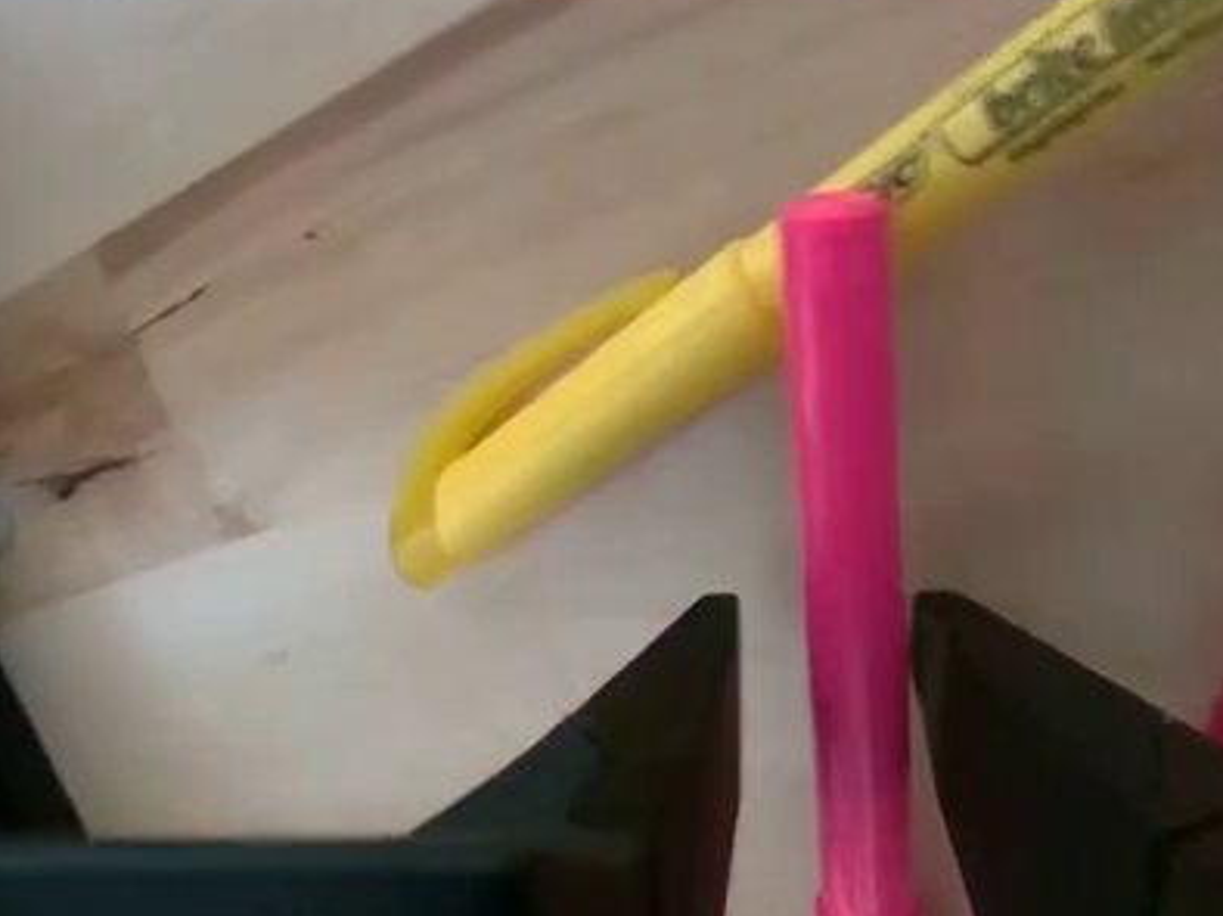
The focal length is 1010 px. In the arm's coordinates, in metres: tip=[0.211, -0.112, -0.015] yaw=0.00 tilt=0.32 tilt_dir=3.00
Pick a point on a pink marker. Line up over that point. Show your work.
Pink marker: at (839, 529)
Where the gripper would land: (839, 647)
Error right in the picture ≈ 0.003 m
Error up in the picture ≈ 0.019 m
Picture right, in the arm's axes = (cos(yaw), sin(yaw)) = (cos(0.00), sin(0.00)) = (1.000, 0.000)
Picture up, in the arm's axes = (-sin(yaw), cos(yaw)) = (0.000, 1.000)
Move = error right · picture right + error up · picture up = 0.003 · (1.000, 0.000) + 0.019 · (0.000, 1.000) = (0.003, 0.019) m
Target = tip + move = (0.211, -0.112) + (0.003, 0.019) = (0.214, -0.093) m
Length of the move = √(0.003² + 0.019²) = 0.019 m
Lined up to begin with (within 0.02 m)? 0.019 < 0.02, so yes
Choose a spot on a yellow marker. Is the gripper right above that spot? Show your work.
Yellow marker: at (647, 380)
Where the gripper would land: (839, 647)
Error right in the picture ≈ -0.019 m
Error up in the picture ≈ 0.030 m
Picture right, in the arm's axes = (cos(yaw), sin(yaw)) = (cos(0.00), sin(0.00)) = (1.000, 0.000)
Picture up, in the arm's axes = (-sin(yaw), cos(yaw)) = (0.000, 1.000)
Move = error right · picture right + error up · picture up = -0.019 · (1.000, 0.000) + 0.030 · (0.000, 1.000) = (-0.019, 0.030) m
Target = tip + move = (0.211, -0.112) + (-0.019, 0.030) = (0.192, -0.082) m
Length of the move = √((-0.019)² + 0.030²) = 0.036 m
Lined up (within 0.02 m)? 0.036 ≥ 0.02, so no
